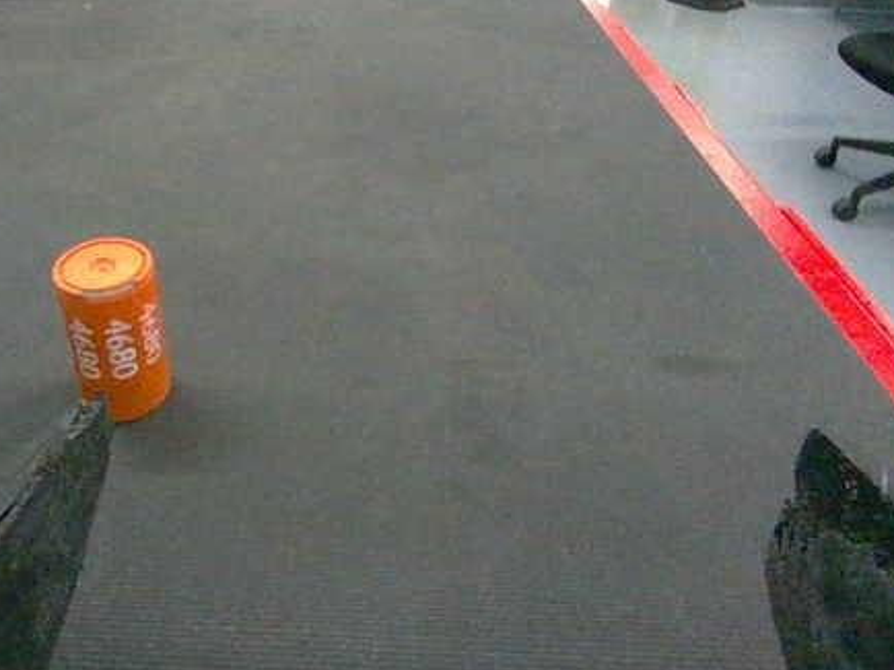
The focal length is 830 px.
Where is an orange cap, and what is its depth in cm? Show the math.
Location: (114, 328)
Edges: (95, 238), (138, 418)
Size in pixels = sqrt((138 - 95)^2 + (418 - 238)^2) = 185 px
Actual size: about 9.2 cm
Depth = focal length * actual size / size in pixels = 830 * 9.2 / 185 = 41.3 cm
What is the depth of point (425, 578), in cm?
34.4
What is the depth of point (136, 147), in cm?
70.3
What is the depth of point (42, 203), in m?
0.612
